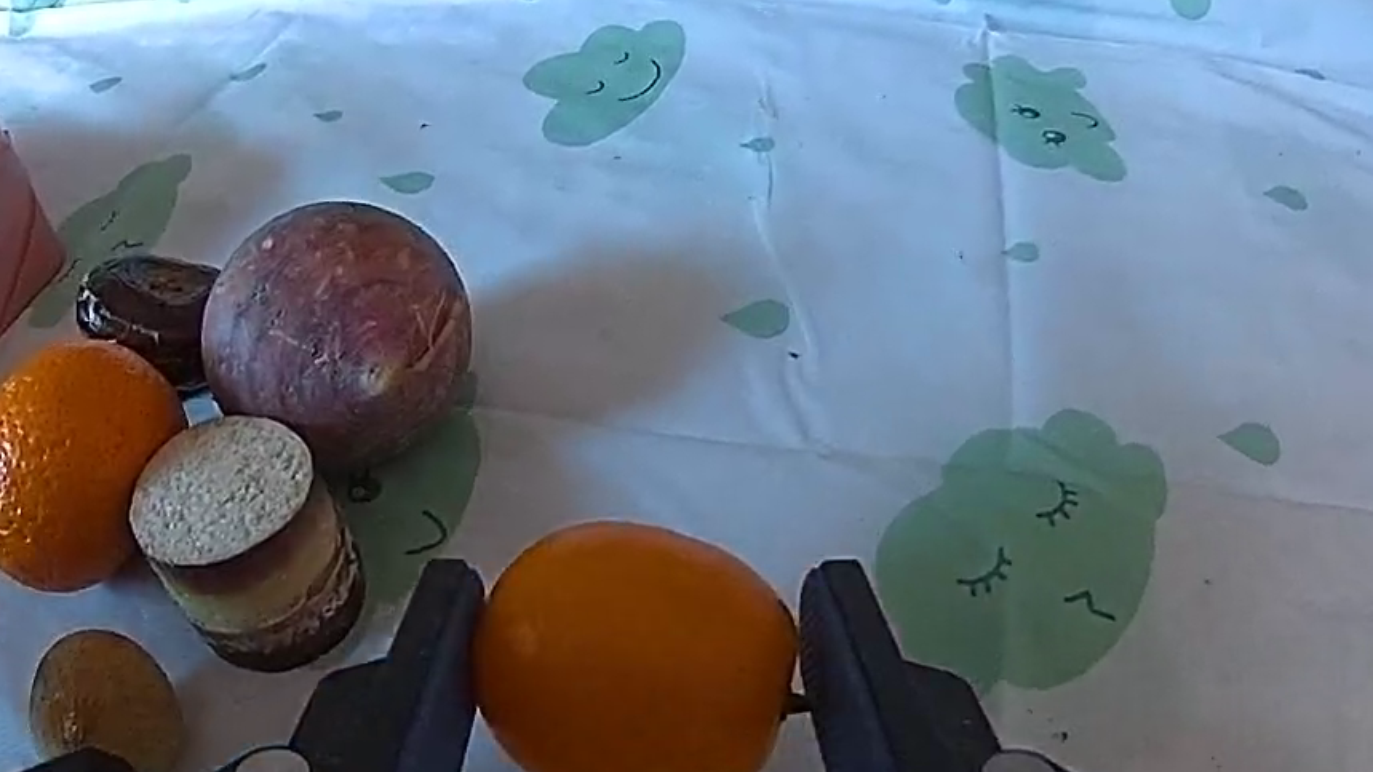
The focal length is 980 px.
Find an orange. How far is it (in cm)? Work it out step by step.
Location: (627, 648)
Edge pixels: (478, 627), (785, 703)
Size in the image = √((785 - 478)² + (703 - 627)²) = 316 px
Actual size ≈ 3.6 cm
Distance from the camera = focal length × actual size / size in the image = 980 × 3.6 / 316 = 11.2 cm
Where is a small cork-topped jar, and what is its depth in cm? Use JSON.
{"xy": [237, 526], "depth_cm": 13.7}
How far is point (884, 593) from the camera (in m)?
0.152
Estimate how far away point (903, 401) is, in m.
0.182
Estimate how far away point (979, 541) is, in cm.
15.8
